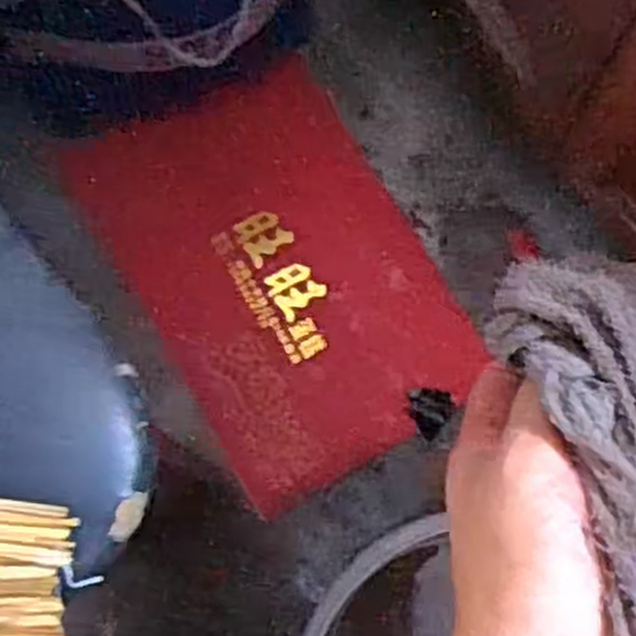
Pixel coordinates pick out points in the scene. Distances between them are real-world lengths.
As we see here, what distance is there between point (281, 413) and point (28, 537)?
484 millimetres

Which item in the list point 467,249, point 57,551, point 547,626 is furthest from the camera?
point 467,249

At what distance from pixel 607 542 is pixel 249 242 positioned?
637 millimetres

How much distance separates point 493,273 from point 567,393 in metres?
0.578

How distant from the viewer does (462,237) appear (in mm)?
813

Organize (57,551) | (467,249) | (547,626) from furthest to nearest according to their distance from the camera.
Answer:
(467,249) → (57,551) → (547,626)

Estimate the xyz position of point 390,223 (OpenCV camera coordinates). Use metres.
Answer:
(0.072, -0.093, 0.858)

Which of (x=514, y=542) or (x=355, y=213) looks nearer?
(x=514, y=542)

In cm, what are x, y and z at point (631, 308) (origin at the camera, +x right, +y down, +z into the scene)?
(9.1, -0.3, 24.8)

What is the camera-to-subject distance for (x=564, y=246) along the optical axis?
2.610 ft

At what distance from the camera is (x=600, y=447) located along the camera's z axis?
23.5 centimetres

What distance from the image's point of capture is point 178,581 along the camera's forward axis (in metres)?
0.700

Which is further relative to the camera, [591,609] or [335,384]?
[335,384]

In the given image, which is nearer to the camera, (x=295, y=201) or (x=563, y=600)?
(x=563, y=600)

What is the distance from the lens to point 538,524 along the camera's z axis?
9.09 inches

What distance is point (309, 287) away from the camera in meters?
0.833

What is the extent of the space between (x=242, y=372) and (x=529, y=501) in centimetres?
60.4

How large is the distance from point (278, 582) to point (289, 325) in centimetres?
23.1

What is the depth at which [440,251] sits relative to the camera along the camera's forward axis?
0.822 meters

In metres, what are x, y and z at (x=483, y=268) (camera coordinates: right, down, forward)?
(0.155, -0.046, 0.810)

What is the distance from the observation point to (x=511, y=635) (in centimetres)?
22.3

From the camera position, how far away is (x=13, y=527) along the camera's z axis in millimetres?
334

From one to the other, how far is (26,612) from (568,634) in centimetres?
21.8
